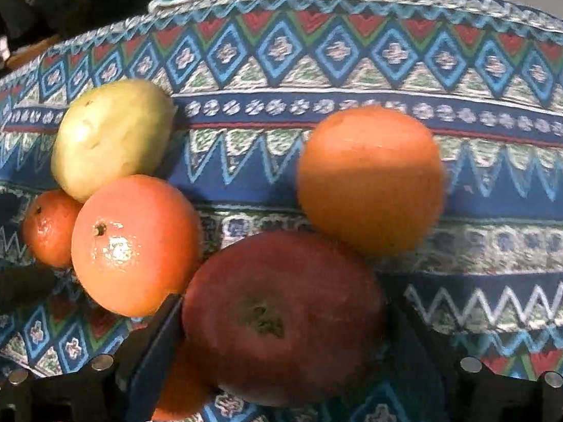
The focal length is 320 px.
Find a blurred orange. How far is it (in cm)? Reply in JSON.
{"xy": [372, 180], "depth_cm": 11.0}
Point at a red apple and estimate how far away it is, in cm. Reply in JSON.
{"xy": [285, 318], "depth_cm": 8.5}
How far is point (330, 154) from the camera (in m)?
0.118
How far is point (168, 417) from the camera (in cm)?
10.7
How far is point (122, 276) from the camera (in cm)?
11.6
